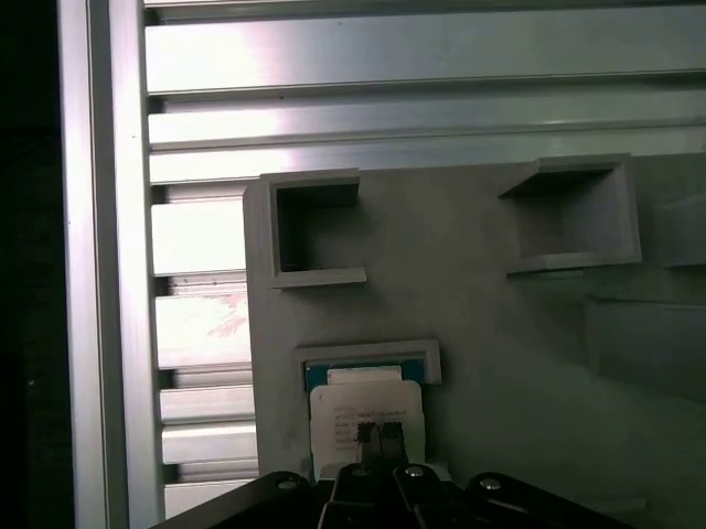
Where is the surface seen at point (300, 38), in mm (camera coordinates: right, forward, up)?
(-23, 192, 103)

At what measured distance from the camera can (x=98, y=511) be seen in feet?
0.594

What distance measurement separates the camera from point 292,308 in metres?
0.182

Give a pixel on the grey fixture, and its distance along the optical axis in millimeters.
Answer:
(496, 332), 183 millimeters

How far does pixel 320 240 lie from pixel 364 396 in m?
0.065

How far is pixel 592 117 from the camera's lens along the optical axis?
19.5cm

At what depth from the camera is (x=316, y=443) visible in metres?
0.163

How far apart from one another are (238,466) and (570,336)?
151mm

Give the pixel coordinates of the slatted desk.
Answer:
(332, 110)

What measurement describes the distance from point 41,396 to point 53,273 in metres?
0.285

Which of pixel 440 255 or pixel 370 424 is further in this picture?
pixel 440 255

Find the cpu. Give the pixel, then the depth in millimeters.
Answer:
(348, 402), 165 millimeters

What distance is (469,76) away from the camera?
0.193 metres

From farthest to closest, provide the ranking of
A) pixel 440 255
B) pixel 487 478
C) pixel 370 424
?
pixel 440 255 → pixel 370 424 → pixel 487 478

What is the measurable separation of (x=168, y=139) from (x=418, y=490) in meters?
0.169

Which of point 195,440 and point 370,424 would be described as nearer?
point 370,424

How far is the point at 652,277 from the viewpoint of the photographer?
186 millimetres

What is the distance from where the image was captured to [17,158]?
3.306 feet

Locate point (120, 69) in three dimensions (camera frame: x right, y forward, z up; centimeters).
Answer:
(-10.1, 18.9, 8.8)

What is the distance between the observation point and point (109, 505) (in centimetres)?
18.2
